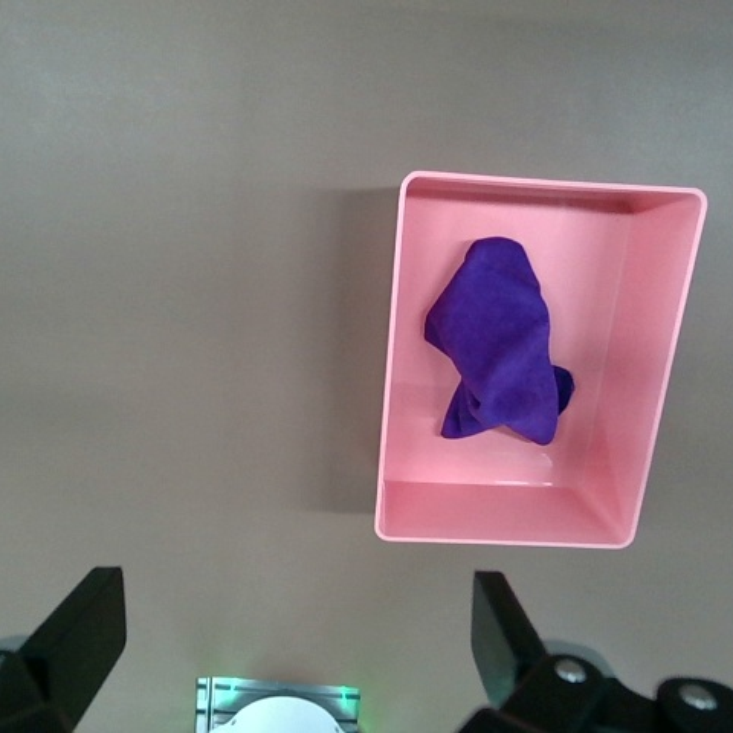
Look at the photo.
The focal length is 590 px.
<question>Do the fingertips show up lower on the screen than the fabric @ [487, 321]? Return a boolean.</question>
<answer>True.</answer>
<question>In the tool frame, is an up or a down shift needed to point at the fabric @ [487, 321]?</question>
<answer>It's up in the gripper's frame.</answer>
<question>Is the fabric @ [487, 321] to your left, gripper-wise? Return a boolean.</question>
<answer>false</answer>
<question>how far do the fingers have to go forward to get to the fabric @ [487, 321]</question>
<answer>It's 391 millimeters.</answer>
